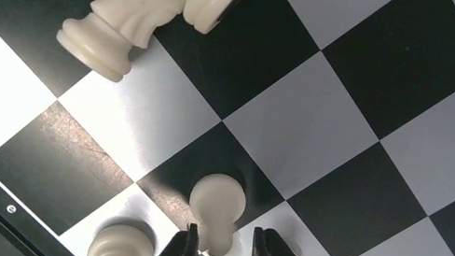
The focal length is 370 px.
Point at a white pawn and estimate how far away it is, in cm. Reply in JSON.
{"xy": [217, 205], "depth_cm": 9.8}
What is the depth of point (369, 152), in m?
0.103
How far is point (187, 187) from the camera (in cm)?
10.6
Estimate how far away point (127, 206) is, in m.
0.108
